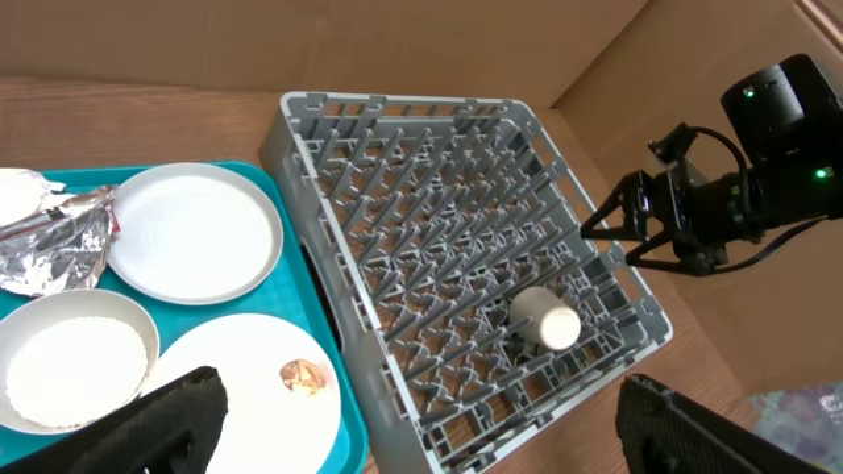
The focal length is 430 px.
Q: I want to know how far the bowl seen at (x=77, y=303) is from the camera.
A: 38 centimeters.
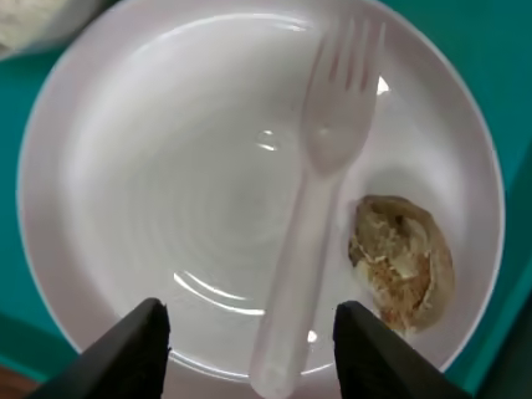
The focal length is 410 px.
Q: I want to know how far the white fork is from the camera.
A: 15 centimeters.
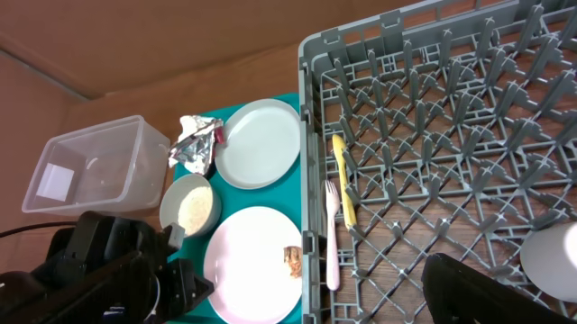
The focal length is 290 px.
Q: I want to know how far the yellow utensil is from the camera.
A: 46 centimeters.
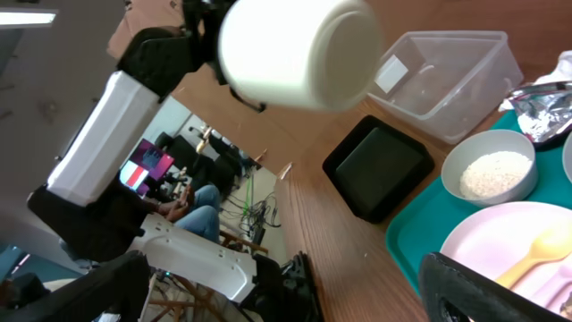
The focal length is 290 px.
Q: I want to know how far the whitish-pink plate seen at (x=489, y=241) is from the camera.
A: 38 centimeters.
